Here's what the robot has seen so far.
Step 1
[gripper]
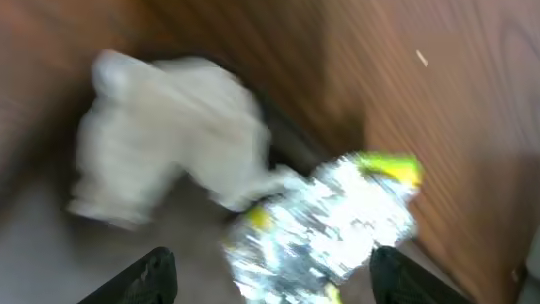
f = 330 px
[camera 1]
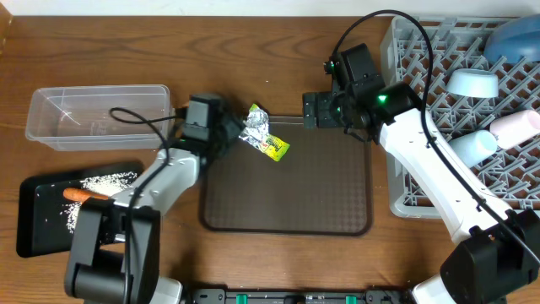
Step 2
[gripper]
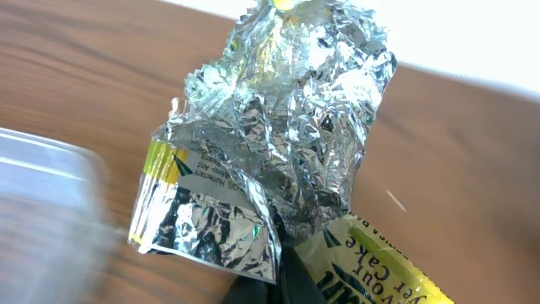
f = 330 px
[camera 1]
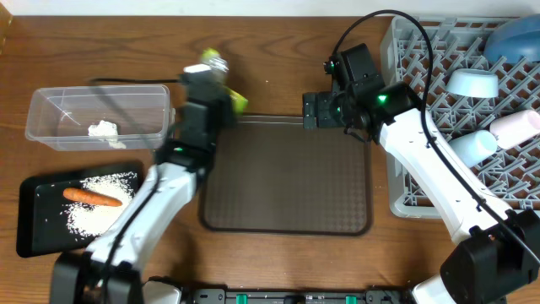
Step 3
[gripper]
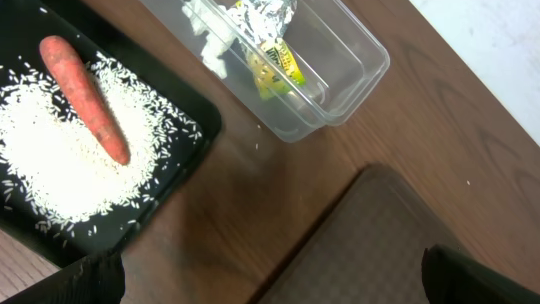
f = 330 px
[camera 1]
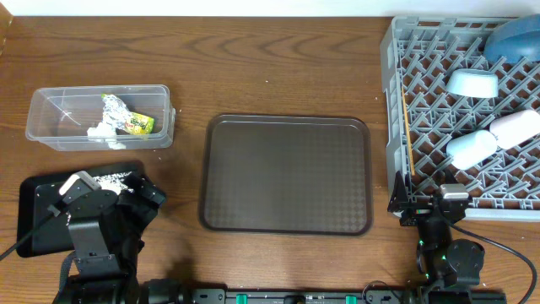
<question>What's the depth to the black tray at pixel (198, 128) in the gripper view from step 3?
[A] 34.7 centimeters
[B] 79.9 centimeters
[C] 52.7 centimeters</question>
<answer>A</answer>
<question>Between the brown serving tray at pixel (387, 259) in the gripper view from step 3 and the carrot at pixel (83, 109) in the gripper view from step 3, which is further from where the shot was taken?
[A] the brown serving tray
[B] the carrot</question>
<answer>A</answer>
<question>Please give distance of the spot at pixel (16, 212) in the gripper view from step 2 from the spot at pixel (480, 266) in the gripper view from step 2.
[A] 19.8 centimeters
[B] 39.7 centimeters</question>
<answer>B</answer>
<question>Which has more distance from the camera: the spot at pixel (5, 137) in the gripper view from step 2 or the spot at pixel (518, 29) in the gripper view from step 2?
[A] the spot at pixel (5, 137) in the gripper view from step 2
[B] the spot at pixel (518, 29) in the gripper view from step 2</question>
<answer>B</answer>
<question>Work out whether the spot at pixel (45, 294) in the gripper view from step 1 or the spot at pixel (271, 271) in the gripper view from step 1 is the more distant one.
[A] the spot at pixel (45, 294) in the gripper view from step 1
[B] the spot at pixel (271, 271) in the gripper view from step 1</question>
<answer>B</answer>
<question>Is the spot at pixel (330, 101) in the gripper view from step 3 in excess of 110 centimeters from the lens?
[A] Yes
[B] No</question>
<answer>B</answer>
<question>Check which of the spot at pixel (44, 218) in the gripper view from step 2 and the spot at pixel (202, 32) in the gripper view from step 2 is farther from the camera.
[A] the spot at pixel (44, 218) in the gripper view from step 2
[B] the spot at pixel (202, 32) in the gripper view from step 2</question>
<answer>B</answer>
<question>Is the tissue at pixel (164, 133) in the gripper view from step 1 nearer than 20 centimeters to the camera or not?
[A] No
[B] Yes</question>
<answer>B</answer>
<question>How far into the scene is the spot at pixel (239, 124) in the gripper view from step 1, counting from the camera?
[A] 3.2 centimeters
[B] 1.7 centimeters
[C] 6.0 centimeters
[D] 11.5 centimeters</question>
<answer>D</answer>
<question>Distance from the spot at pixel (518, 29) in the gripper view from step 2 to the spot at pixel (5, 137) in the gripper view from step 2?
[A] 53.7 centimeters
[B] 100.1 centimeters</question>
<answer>A</answer>
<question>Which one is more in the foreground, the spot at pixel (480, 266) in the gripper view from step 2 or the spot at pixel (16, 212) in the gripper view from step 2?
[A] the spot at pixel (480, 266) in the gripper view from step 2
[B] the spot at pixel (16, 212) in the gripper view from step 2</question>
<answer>B</answer>
